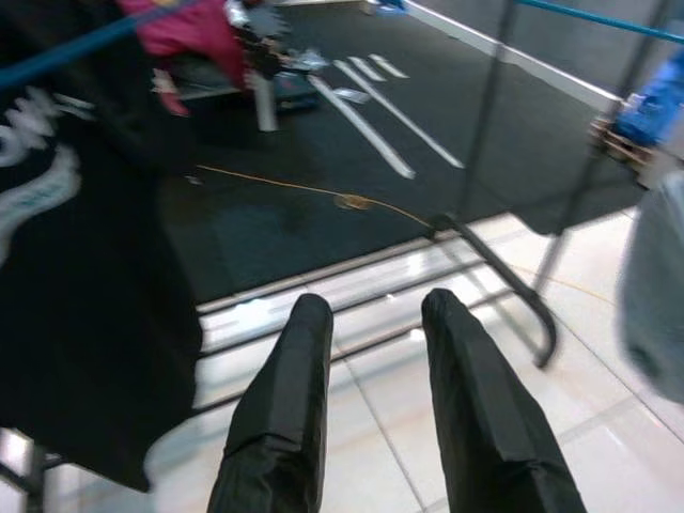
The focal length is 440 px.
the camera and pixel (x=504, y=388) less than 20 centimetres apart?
Yep.
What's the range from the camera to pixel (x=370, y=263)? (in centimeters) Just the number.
115.3
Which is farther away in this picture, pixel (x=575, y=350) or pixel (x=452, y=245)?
pixel (x=452, y=245)
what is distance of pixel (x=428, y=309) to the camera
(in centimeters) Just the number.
9.5
